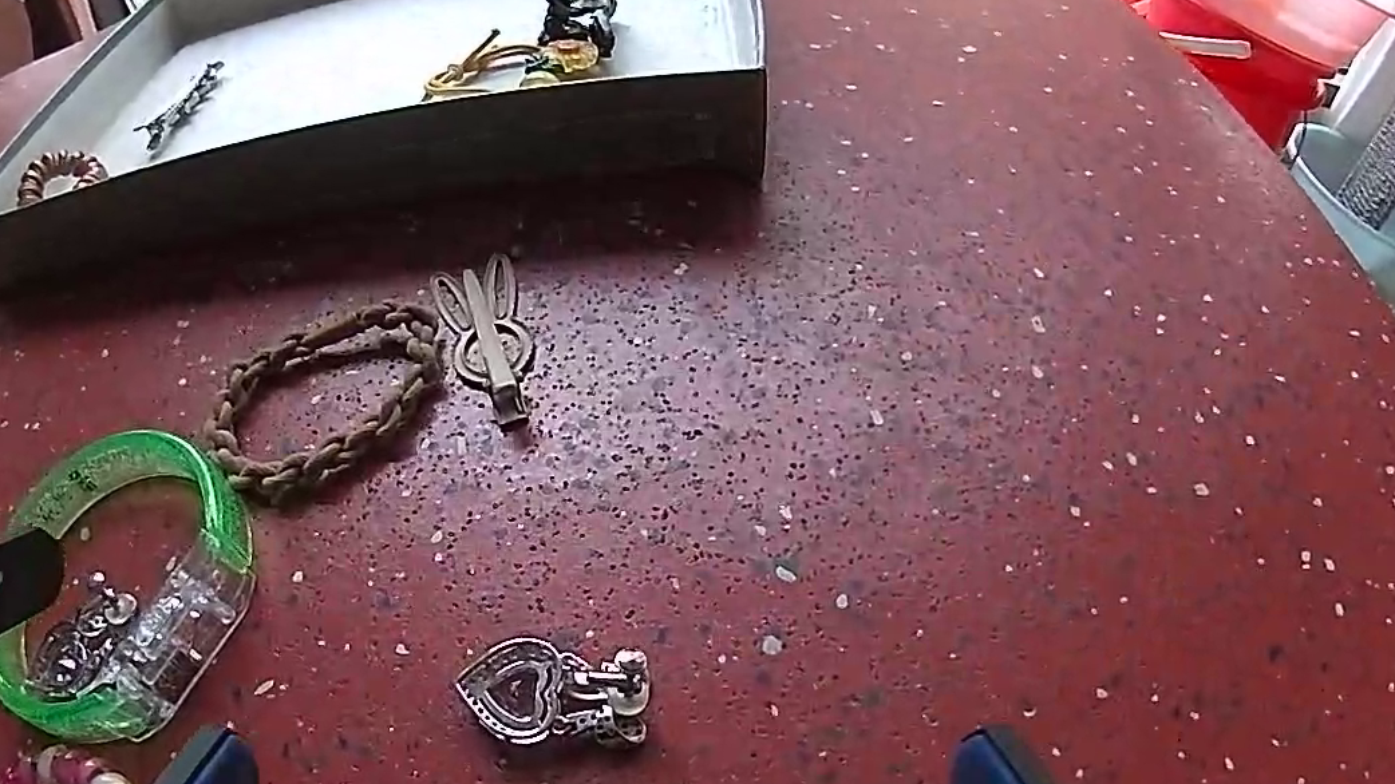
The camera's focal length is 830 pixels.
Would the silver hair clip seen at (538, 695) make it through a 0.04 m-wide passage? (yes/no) Yes.
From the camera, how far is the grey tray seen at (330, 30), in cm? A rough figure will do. Approx. 31 cm.
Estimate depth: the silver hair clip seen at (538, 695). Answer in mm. Approx. 139 mm.
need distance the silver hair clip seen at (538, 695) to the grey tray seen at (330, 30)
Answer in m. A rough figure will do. Approx. 0.32 m.
